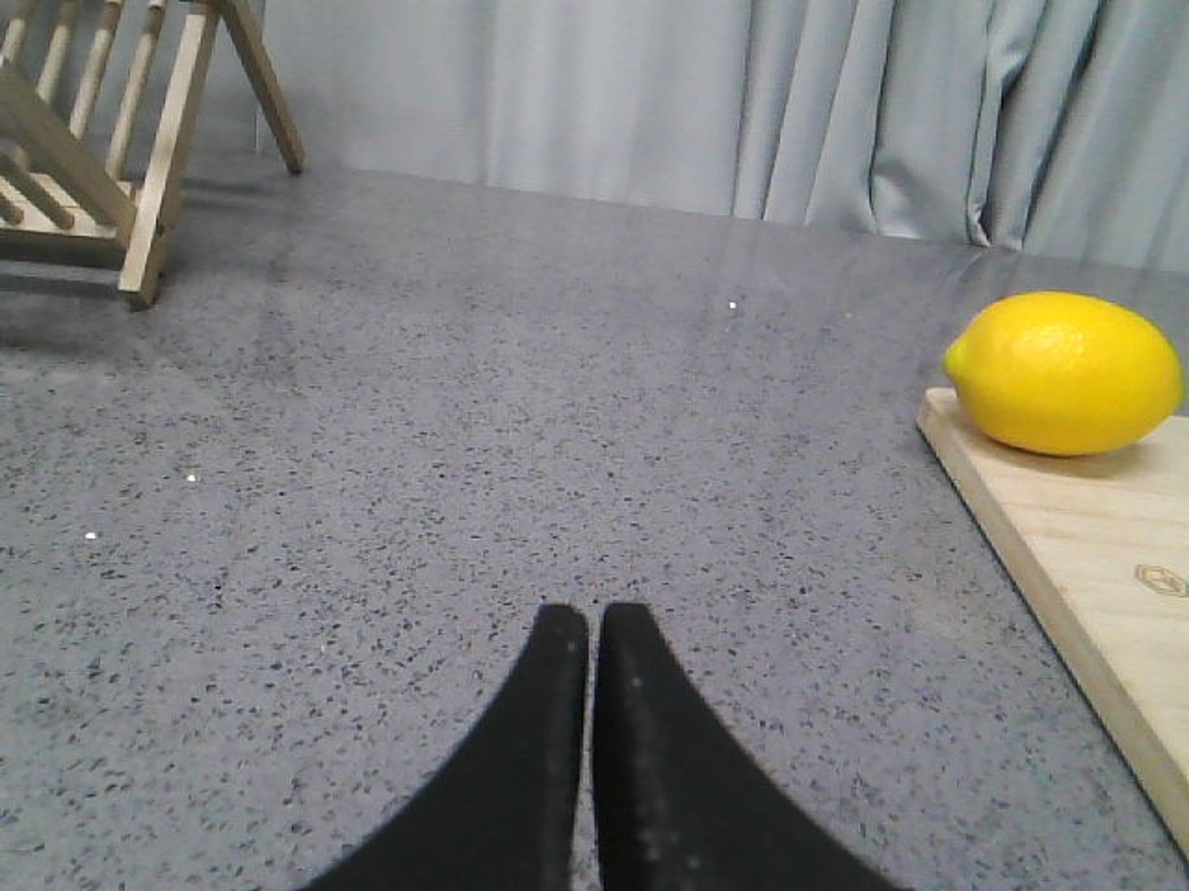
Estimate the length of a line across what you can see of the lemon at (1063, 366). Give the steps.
Real size ≈ 6.3 cm
Endpoints: (1063, 292), (1063, 453)
Size in the image = 453 - 292 = 161 px
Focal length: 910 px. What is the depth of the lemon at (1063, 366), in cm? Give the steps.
Distance = focal length × real size / size in the image = 910 × 6.3 / 161 = 35.6 cm
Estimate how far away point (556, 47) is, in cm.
69.2
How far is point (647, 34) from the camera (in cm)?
67.6
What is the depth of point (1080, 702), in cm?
27.3
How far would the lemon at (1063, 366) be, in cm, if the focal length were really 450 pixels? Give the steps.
Distance = focal length × real size / size in the image = 450 × 6.3 / 161 = 17.6 cm
